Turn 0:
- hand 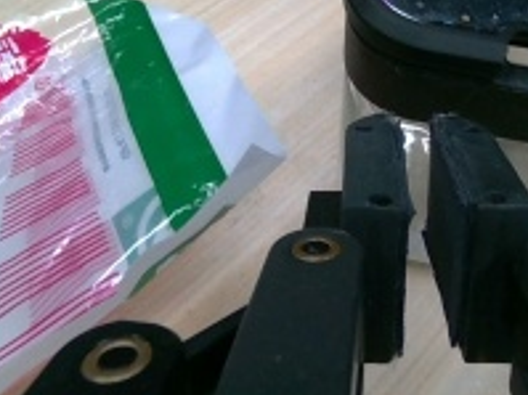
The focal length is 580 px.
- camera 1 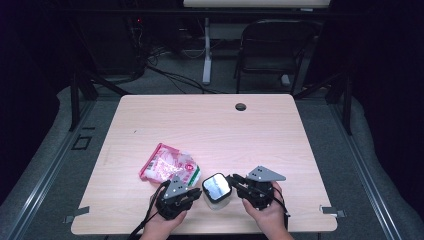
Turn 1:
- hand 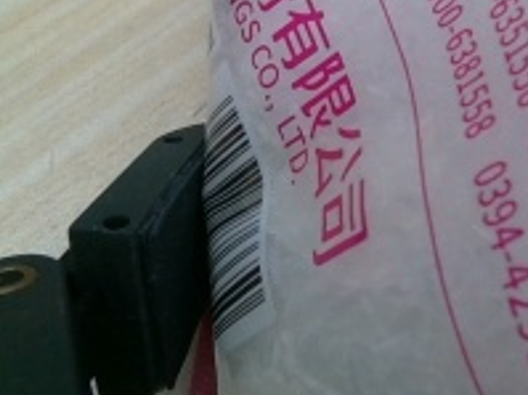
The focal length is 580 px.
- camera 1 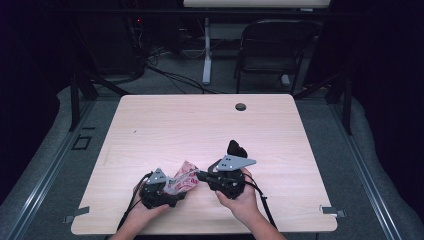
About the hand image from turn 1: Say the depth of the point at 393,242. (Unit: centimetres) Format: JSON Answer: {"result_cm": 6.4}
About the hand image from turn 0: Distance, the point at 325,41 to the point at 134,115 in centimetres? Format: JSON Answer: {"result_cm": 12.0}
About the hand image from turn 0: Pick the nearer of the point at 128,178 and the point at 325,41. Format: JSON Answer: {"result": "point at 128,178"}
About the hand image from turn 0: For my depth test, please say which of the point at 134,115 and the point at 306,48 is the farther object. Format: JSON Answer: {"result": "point at 306,48"}
